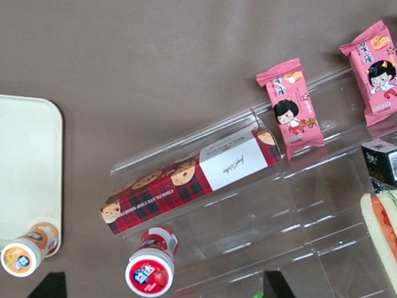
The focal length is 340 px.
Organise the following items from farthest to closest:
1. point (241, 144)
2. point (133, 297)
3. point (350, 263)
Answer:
point (133, 297) > point (350, 263) > point (241, 144)

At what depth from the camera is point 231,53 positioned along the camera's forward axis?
49.5cm

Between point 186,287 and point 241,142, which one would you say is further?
point 186,287

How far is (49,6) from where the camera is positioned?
497mm

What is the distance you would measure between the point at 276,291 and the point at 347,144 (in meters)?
0.424

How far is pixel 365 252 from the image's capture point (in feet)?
1.740

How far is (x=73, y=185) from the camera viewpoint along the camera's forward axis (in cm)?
54.5

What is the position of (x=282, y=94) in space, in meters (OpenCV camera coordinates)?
(0.107, -0.070, 0.439)

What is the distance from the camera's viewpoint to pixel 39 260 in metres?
0.493

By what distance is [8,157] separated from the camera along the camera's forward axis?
0.542 m

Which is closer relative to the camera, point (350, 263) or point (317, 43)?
point (317, 43)

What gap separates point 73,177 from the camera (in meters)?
0.543

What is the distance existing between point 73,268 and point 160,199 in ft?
0.860

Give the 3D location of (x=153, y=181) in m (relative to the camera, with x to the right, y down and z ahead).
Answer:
(-0.058, 0.042, 0.436)

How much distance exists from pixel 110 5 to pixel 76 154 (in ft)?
0.754

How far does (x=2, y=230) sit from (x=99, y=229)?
172 millimetres

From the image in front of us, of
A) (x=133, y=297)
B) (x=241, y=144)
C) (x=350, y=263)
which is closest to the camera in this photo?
(x=241, y=144)

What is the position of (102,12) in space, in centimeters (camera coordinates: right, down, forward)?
(-13.9, -19.9, 49.5)

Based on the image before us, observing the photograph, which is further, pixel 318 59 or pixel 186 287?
pixel 186 287

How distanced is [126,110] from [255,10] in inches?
9.31

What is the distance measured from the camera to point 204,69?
0.501 m

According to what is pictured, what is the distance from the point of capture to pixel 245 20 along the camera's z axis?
1.595 feet

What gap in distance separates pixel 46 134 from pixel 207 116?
0.836 feet
